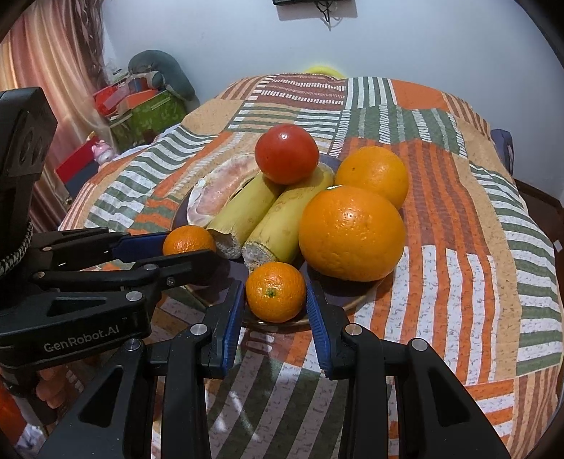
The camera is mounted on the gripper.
(1) What's the camera depth reading for the spot at column 250, row 404?
Solution: 102 millimeters
(2) Estimate the camera's range to the grey cushion at column 162, row 68.
Solution: 1018 millimeters
(3) Is the spot at column 242, row 105 further back in the scene than the spot at column 160, row 106? Write 1 for yes and 0 for no.
Solution: 0
(4) Estimate the distance between the camera and the spot at column 400, row 145.
Solution: 253 millimeters
